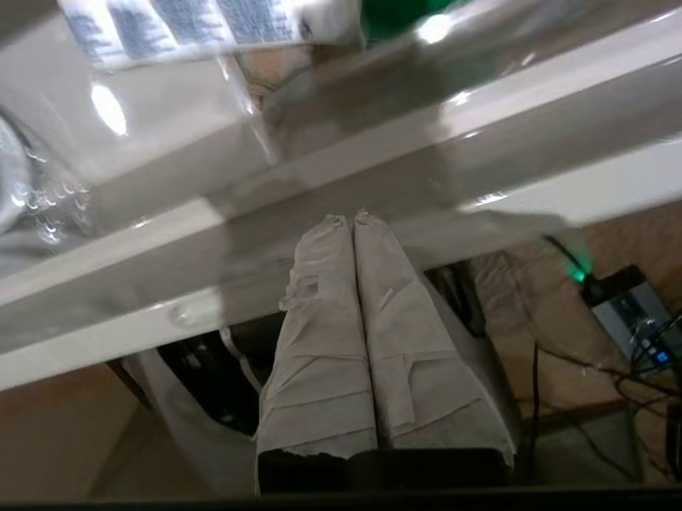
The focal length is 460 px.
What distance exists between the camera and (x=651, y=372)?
93.9 centimetres

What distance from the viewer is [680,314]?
2.941 ft

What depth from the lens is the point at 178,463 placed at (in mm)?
753

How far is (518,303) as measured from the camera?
0.986 meters

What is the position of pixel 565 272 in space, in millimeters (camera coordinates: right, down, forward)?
(450, 33, 945)

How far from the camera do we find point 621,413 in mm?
1001

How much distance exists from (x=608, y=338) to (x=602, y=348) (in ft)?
0.075

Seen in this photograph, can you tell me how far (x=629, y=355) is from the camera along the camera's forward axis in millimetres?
928

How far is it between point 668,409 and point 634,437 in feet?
0.299

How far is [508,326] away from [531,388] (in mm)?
159

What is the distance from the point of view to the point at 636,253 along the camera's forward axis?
893 millimetres

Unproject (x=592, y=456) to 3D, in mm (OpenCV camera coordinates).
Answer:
(550, 442, 1032)

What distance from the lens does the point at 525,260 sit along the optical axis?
0.957 m

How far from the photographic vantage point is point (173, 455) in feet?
2.463

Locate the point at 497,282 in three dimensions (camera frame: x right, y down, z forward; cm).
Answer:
(32.9, 5.6, 98.5)

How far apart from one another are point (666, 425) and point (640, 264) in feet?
1.218
